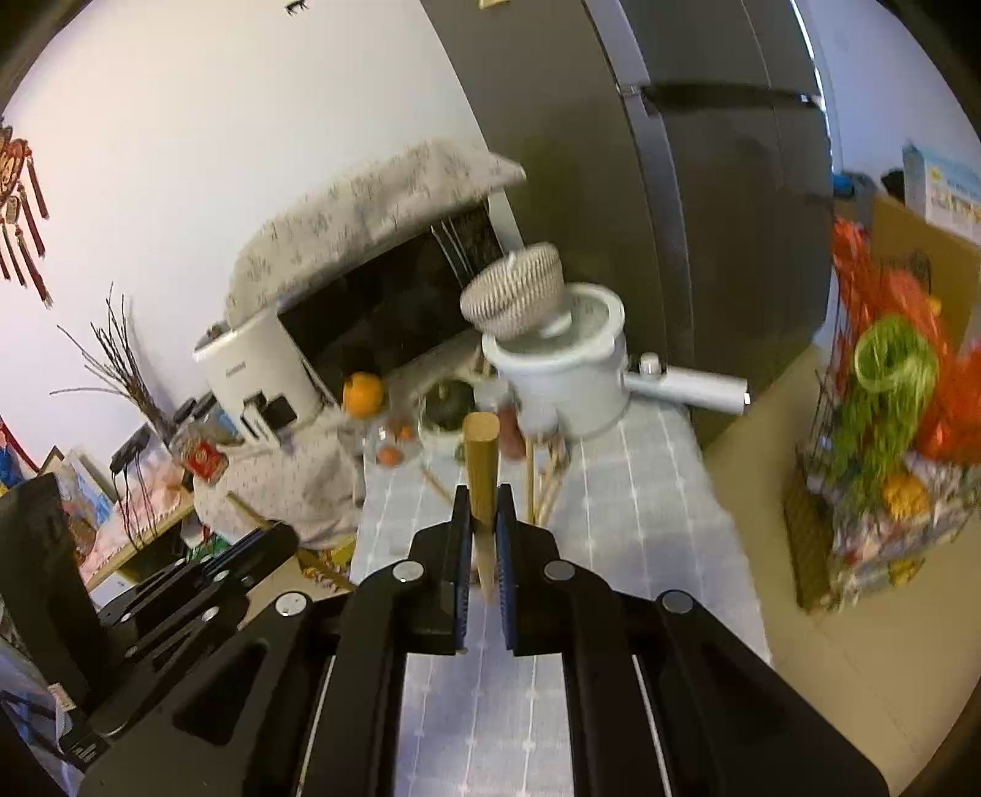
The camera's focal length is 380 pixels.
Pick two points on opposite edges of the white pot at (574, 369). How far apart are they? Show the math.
Actual size ≈ 18.5 cm
Edges: (518, 397), (622, 335)
Size in the image = √((622 − 518)² + (397 − 335)²) = 121 px
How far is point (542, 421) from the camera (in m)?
0.54
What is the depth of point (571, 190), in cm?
67.8
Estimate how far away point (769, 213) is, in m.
0.53
